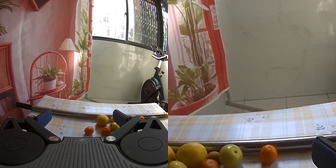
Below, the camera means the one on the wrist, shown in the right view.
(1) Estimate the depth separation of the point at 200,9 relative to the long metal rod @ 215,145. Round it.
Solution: 72 cm
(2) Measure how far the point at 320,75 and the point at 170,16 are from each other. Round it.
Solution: 104 cm
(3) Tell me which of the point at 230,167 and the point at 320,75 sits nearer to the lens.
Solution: the point at 230,167
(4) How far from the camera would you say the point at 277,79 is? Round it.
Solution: 161 cm
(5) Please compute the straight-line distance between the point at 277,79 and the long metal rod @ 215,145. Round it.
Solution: 116 cm
